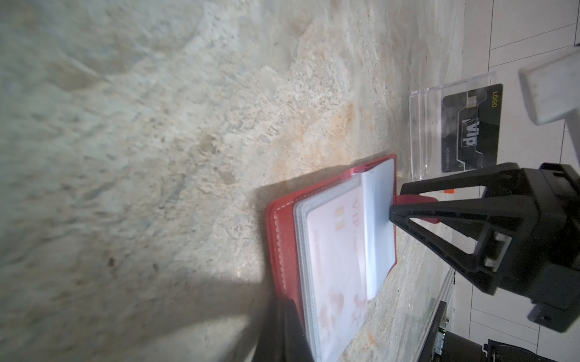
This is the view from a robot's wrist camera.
sensor-to-spot at (x=200, y=314) distance: 7.1 cm
sensor-to-spot at (x=312, y=136) distance: 10.9 cm
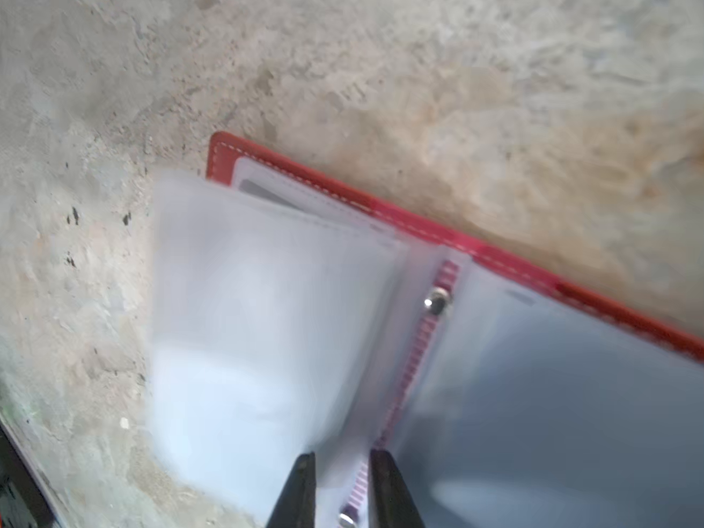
sensor-to-spot at (x=68, y=334) distance: 20.5 cm
sensor-to-spot at (x=575, y=292) distance: 7.4 cm
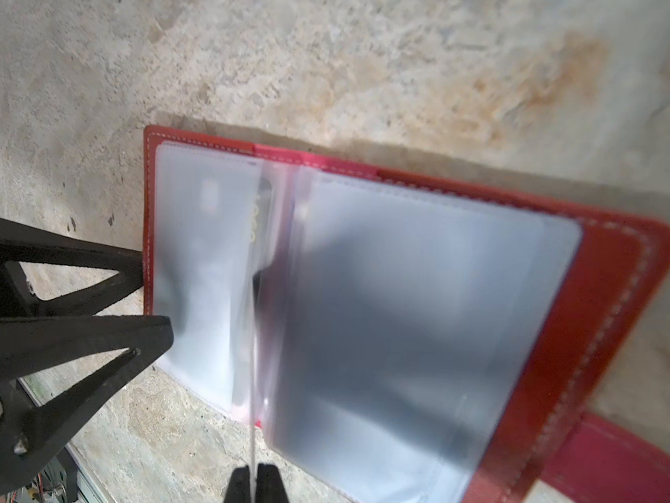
sensor-to-spot at (x=538, y=495) distance: 9.9 cm
sensor-to-spot at (x=662, y=445) distance: 8.8 cm
